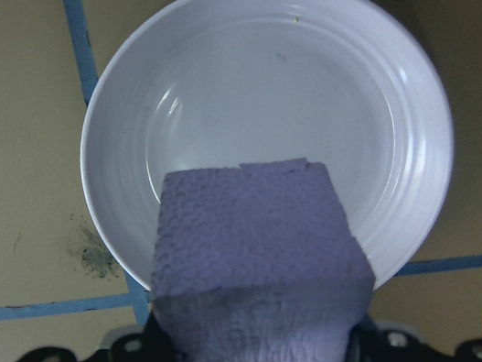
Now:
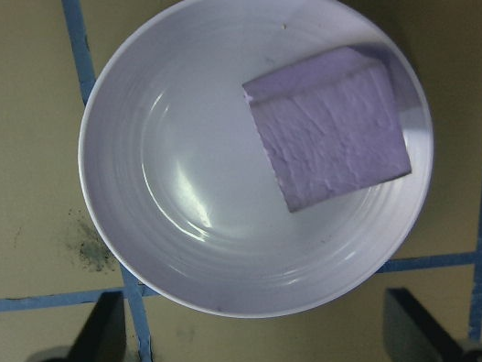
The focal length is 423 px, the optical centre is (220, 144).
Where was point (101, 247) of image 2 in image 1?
[105, 253]
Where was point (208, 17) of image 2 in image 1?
[216, 11]
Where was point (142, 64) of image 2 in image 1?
[146, 61]
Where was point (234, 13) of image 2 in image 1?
[244, 5]
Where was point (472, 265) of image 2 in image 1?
out of view
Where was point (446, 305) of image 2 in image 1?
[463, 308]
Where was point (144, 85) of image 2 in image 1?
[149, 83]
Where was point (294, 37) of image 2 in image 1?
[308, 30]
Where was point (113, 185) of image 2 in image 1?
[117, 189]
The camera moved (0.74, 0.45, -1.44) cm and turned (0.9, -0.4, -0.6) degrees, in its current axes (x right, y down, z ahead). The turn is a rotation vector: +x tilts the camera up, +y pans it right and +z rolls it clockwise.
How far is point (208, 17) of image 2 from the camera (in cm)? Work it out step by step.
Match in image 1: (216, 11)
Lens distortion: small
Corrected for the turn = (216, 11) rotated by (-0.9, 0.4, 0.6) degrees = (220, 18)
Disparity in x = 220 − 208 = 12 px
Pixels from centre = 220 − 220 = 0 px
Depth = (focal length × move right − pixels from centre × move ahead) ÷ disparity = (423 × 0.74 − 0 × (-1.44)) ÷ 12 = (313.02 − 0) ÷ 12 = 313.02 ÷ 12 = 26.1 cm
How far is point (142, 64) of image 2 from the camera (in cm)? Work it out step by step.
Match in image 1: (146, 61)
Lens distortion: small
Corrected for the turn = (146, 61) rotated by (-0.9, 0.4, 0.6) degrees = (150, 67)
Disparity in x = 150 − 142 = 8 px, too small to triangulate
Depth by eye ≈ 25.8 cm
